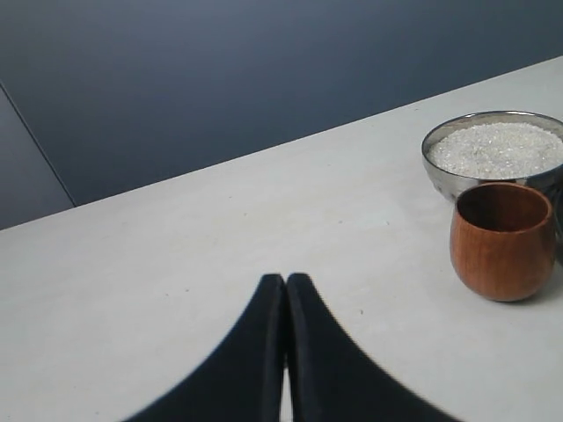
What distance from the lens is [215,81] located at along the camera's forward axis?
0.851 m

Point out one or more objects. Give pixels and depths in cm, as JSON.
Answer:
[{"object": "cup", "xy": [502, 239], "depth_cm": 30.6}]

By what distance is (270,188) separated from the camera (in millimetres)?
576

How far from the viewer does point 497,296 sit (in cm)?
33.8

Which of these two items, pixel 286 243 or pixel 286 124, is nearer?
pixel 286 243

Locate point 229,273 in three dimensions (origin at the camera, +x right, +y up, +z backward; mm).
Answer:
(-53, -86, -453)

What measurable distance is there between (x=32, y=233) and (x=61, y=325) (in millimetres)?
233

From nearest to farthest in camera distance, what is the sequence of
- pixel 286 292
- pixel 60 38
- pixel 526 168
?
1. pixel 286 292
2. pixel 526 168
3. pixel 60 38

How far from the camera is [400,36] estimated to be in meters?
0.874

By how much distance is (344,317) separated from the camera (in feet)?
1.220

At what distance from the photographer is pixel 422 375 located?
0.314 meters

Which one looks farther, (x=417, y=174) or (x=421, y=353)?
(x=417, y=174)

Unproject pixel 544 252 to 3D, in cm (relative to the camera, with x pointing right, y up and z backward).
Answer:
(18.7, -4.3, -31.0)

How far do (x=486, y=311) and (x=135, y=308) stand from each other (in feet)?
1.063

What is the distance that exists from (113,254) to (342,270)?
286 mm

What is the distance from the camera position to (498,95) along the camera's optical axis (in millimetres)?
654

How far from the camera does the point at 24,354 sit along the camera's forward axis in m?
0.423

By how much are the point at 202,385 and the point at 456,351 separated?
307 mm
